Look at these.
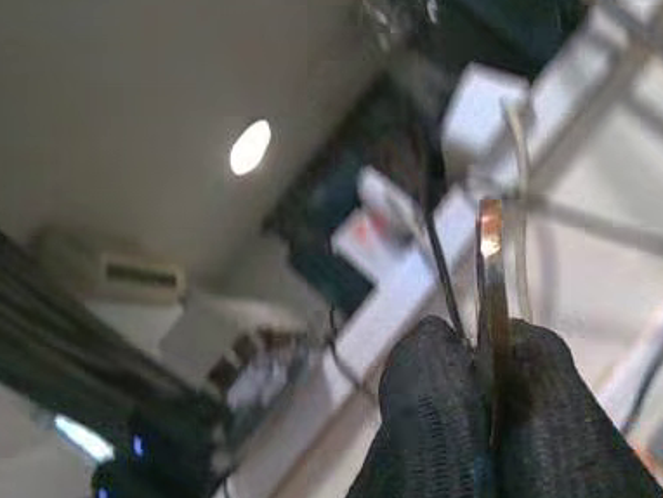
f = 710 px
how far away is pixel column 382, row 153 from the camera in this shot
It's about 67 centimeters away.
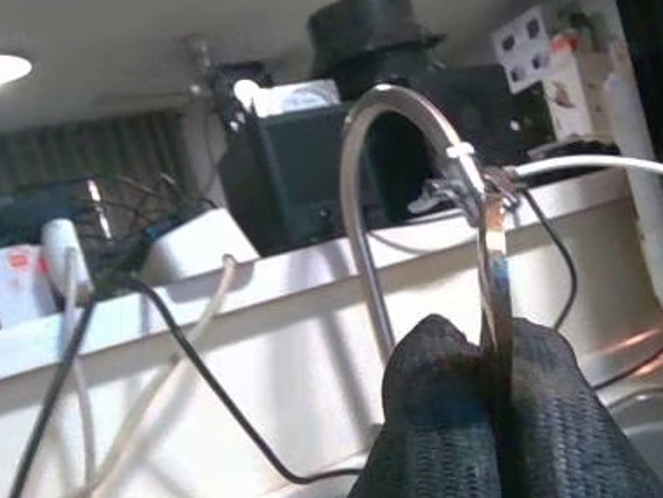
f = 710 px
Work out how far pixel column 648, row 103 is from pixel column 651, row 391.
~29 centimeters
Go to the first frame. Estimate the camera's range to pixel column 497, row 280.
Roughly 8 centimeters.
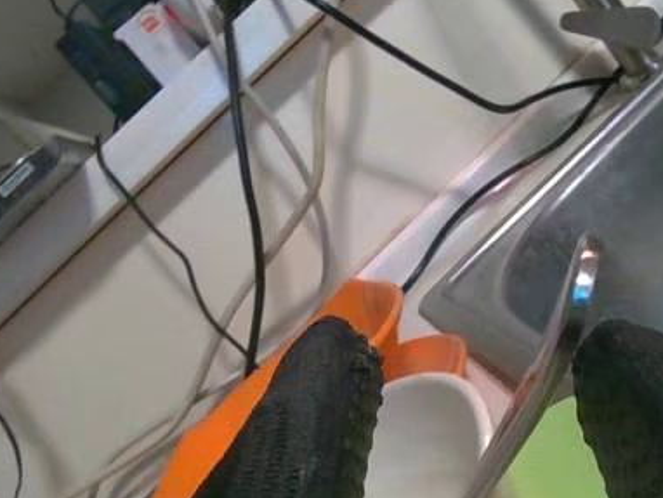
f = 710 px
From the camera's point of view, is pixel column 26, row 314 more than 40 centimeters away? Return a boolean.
true
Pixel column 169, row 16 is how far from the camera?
Pixel column 169, row 16 sits about 60 centimeters away.
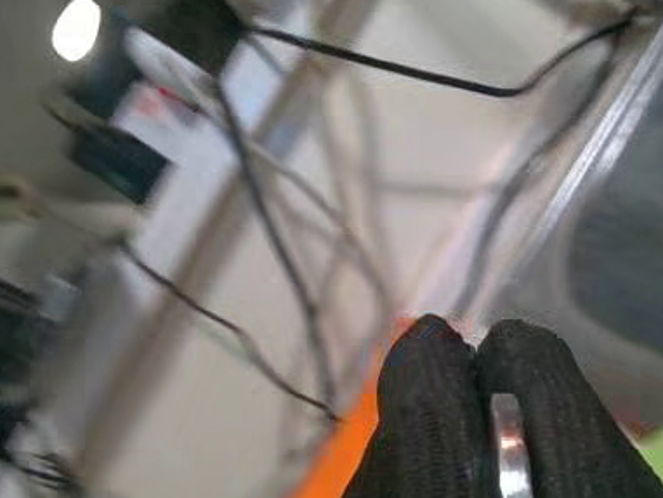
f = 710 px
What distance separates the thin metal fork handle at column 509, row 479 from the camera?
Roughly 6 centimeters.
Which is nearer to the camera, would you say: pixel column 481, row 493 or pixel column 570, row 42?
Pretty sure it's pixel column 481, row 493.
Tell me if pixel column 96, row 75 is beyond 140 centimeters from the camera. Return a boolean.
false
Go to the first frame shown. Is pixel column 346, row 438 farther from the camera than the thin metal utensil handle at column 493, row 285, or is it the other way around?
Pixel column 346, row 438 is the farther one.
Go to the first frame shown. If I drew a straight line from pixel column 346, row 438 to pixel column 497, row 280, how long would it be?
Roughly 55 centimeters in a straight line.
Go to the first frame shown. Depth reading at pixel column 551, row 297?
Roughly 60 centimeters.
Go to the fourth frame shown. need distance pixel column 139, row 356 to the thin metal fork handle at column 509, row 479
Close to 53 centimeters.
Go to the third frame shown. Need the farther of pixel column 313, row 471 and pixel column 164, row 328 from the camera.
Pixel column 164, row 328 is the more distant one.
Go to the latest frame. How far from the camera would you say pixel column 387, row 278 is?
57 centimeters.
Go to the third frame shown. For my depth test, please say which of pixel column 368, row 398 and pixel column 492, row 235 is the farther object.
Farther: pixel column 492, row 235
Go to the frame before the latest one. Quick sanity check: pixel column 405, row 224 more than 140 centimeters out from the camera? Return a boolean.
false
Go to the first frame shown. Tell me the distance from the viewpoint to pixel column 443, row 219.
Close to 59 centimeters.
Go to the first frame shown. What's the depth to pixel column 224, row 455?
Somewhere near 56 centimeters.
